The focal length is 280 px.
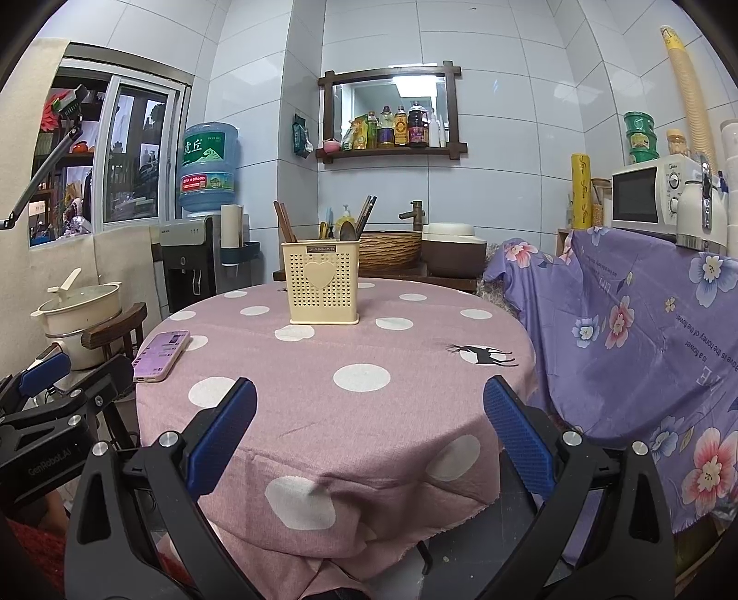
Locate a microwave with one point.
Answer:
(646,196)

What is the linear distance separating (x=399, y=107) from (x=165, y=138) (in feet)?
3.860

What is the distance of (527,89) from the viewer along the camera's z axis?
3.339 ft

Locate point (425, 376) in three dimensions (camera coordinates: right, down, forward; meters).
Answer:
(0.071, 0.099, 0.348)

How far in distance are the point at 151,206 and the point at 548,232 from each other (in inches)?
76.53

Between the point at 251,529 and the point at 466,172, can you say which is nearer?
the point at 251,529

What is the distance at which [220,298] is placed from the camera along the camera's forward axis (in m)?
0.716

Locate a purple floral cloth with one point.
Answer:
[646,341]

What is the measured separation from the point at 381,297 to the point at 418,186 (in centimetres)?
85.1

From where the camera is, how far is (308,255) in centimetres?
49.5

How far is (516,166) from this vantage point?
3.854ft

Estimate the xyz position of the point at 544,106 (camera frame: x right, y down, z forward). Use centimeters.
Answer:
(91.7, -100.7, 102.5)

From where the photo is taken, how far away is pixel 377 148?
1242 mm

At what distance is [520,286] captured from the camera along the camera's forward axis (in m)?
0.841

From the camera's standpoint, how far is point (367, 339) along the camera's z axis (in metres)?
0.464

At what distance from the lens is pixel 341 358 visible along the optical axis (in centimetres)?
40.0

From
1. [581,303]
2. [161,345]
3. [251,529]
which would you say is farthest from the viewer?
[581,303]

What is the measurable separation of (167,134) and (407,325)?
1.379m

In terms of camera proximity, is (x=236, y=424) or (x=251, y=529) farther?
(x=251, y=529)
